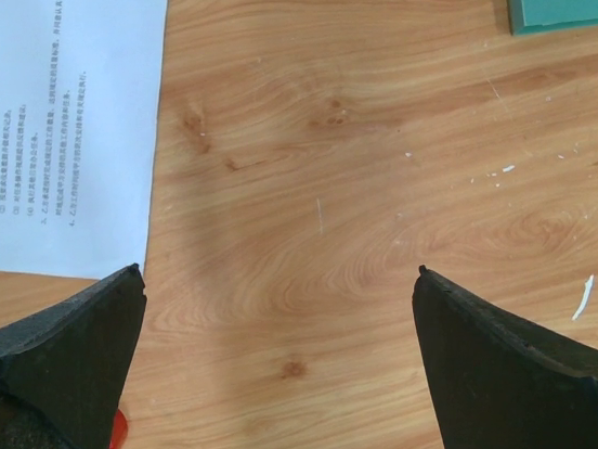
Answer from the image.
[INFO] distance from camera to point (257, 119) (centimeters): 30
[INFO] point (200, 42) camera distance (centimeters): 29
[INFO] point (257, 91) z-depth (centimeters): 30
